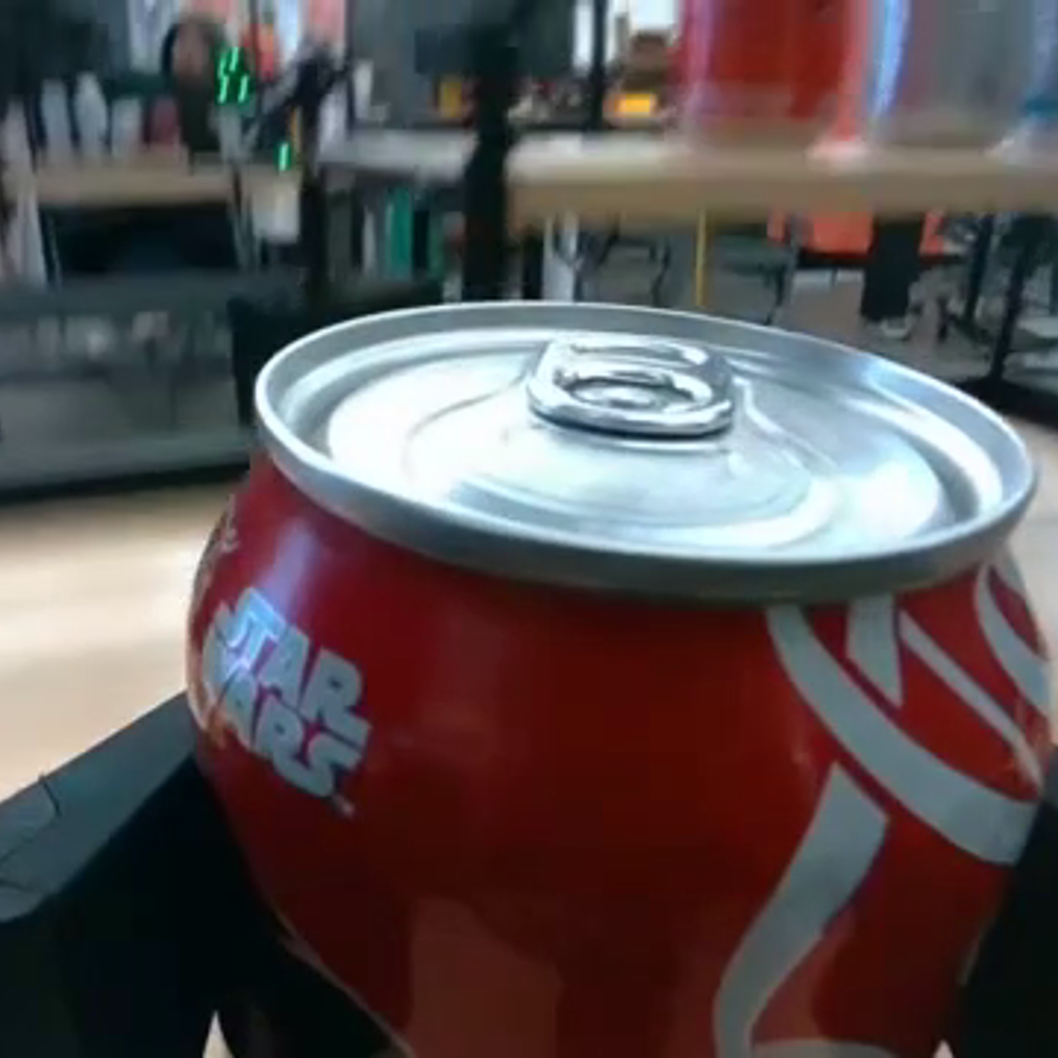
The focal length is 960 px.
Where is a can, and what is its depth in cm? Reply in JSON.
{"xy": [624, 648], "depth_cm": 5.9}
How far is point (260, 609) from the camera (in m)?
0.071
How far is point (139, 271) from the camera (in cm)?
316.7
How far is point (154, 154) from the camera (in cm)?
294.7
